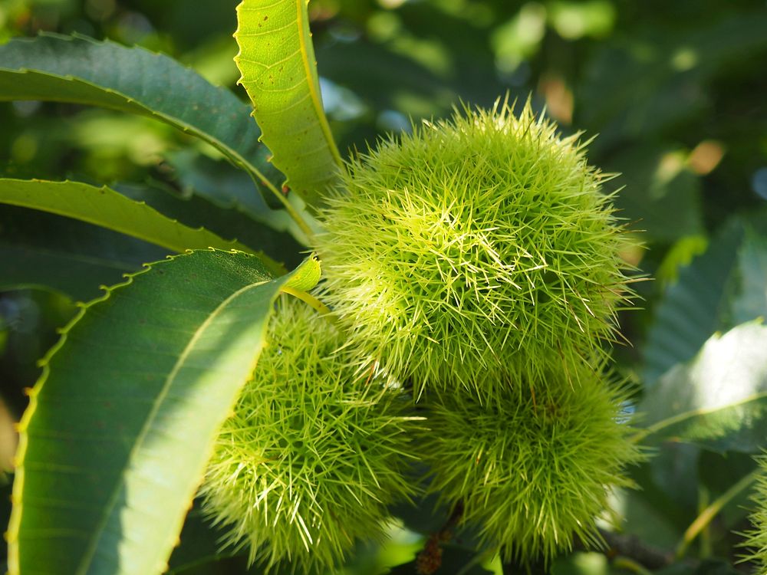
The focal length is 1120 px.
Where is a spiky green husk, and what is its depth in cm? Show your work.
Pixel: (475, 249)
Opposite edges: (320, 256), (629, 244)
Size in pixels = sqrt((629 - 320)^2 + (256 - 244)^2) = 309 px
True size ≈ 6.3 cm
Depth = focal length * true size / size in pixels = 1120 * 6.3 / 309 = 22.8 cm
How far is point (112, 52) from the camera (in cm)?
27.1
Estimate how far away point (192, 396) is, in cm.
19.3
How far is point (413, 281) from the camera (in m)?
0.226
